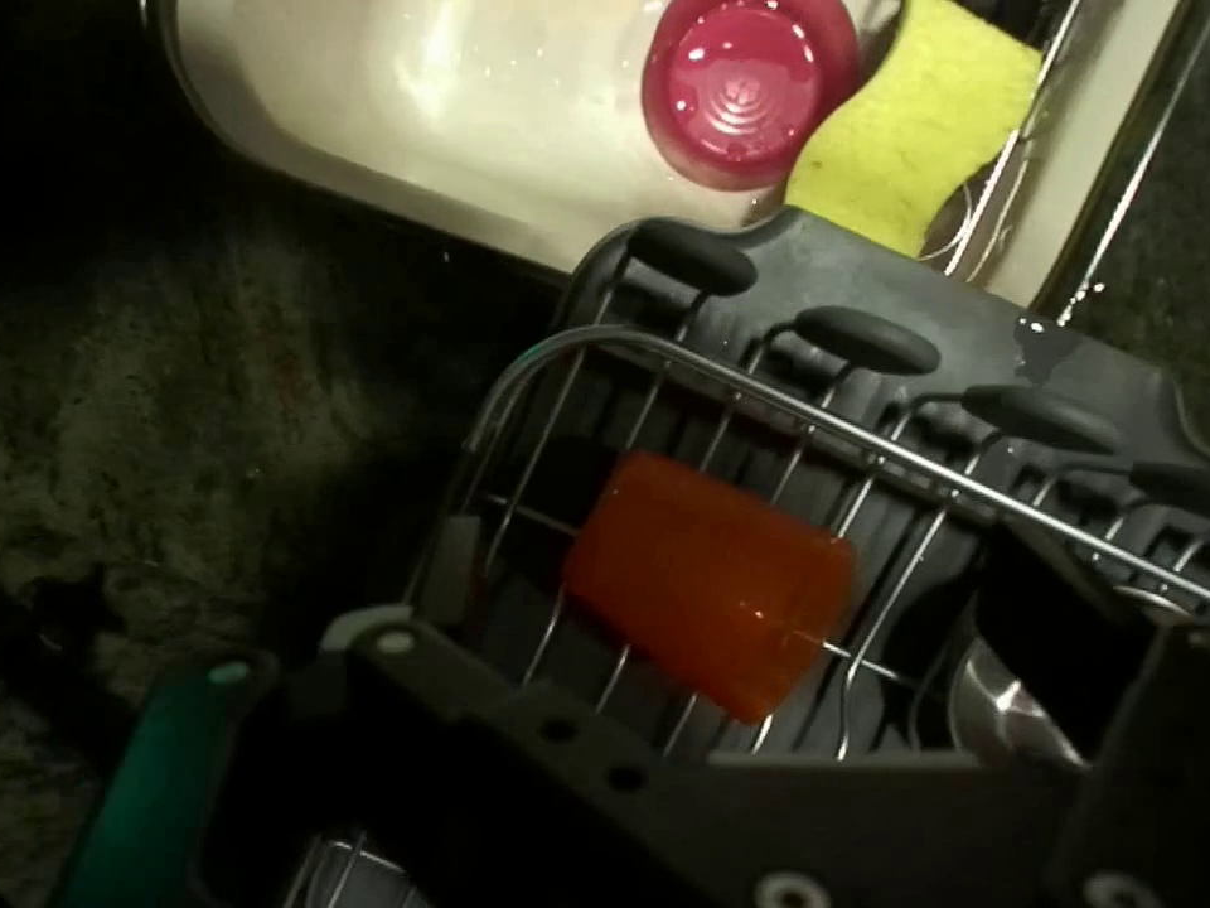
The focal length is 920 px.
1. Order the dark table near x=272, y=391 and the orange cup by distance to the camera: which is closest?
The orange cup
2. What would you say the width of the orange cup is in centimetres?
8.9 centimeters
